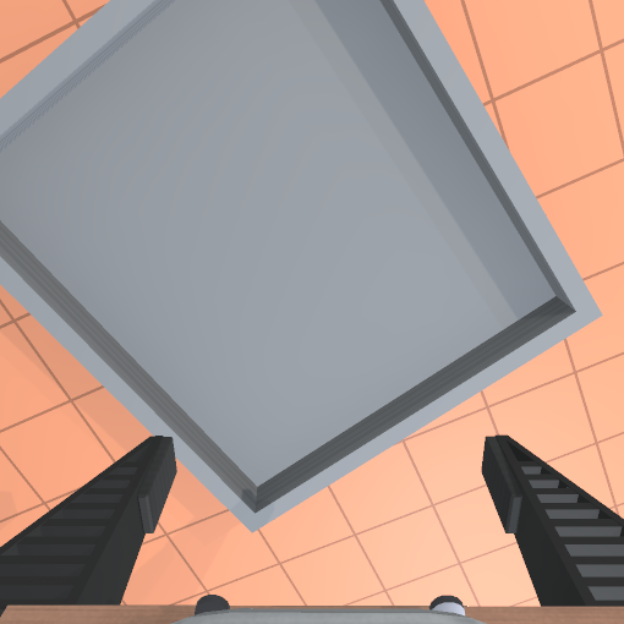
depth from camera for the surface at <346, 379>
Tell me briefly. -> The depth of the surface at <346, 379> is 22.6cm.
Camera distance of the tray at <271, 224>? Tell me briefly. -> From the lens, the tray at <271, 224> is about 20.2cm away.
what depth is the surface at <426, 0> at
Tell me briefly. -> Relative to the camera, the surface at <426, 0> sits at a depth of 18.1cm.
